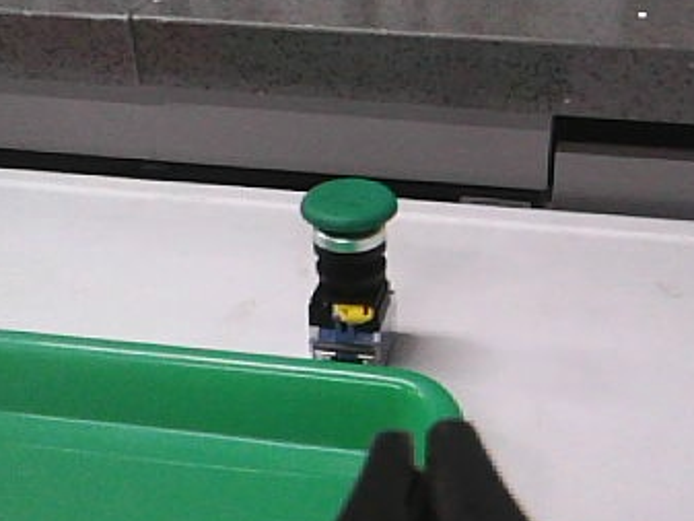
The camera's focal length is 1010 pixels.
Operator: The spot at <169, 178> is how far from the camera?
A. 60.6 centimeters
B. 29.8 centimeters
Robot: A
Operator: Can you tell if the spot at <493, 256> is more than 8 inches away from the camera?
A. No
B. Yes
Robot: B
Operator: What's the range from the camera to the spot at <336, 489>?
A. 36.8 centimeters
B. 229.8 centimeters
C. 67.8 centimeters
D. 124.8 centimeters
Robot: A
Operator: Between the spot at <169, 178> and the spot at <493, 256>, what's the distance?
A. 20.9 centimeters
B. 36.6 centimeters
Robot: A
